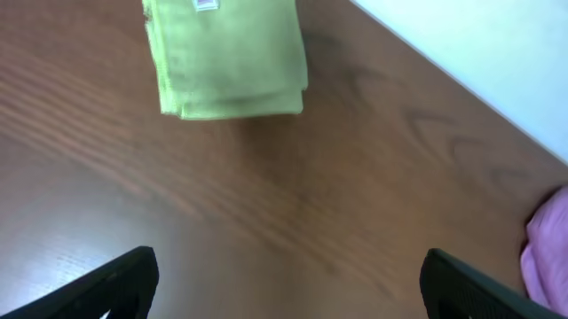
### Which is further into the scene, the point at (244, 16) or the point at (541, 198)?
The point at (541, 198)

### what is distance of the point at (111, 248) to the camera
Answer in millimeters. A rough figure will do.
Approximately 282 mm

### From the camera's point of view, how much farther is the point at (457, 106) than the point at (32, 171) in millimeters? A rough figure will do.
Approximately 196 mm

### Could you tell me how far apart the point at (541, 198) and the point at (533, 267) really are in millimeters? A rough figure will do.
Approximately 125 mm

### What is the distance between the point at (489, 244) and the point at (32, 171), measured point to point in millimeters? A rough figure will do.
Approximately 611 mm

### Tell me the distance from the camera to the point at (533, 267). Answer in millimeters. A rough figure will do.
Approximately 481 mm

